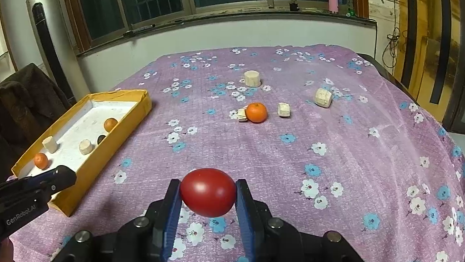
Question: Guess how far the red tomato is from the lens. Report lengths in m. Digits only.
Answer: 0.097

Question: Please tell me the depth of the orange as seen from the camera. Report lengths in m. Digits only.
Answer: 0.302

Question: What would you say the width of the red tomato is in m? Digits only.
Answer: 0.030

Question: Find the distance between the beige cylinder and the camera. Report lengths in m. Digits only.
Answer: 0.410

Question: In the actual world, the orange seen at (256, 113) is how far from the red tomato seen at (207, 192) in m? Digits only.
Answer: 0.228

